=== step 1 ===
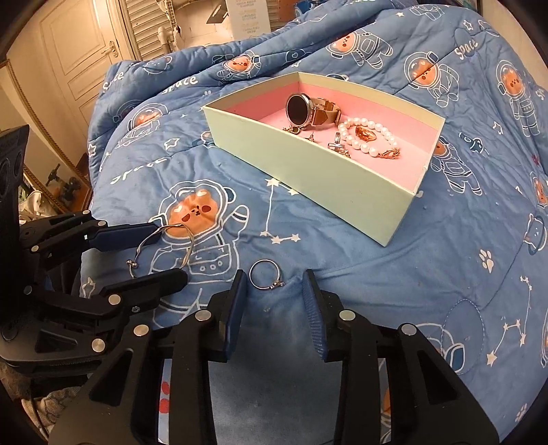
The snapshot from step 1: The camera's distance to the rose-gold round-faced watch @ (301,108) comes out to 0.200m.
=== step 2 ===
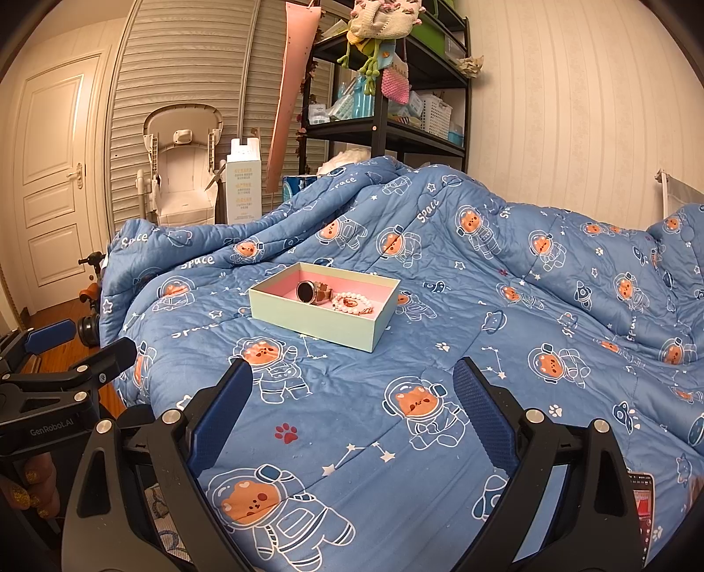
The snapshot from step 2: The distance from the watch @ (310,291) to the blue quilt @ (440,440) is 0.306m.
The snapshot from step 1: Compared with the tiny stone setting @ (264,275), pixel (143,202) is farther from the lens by 0.044m.
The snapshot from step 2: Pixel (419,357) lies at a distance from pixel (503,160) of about 1.355m.
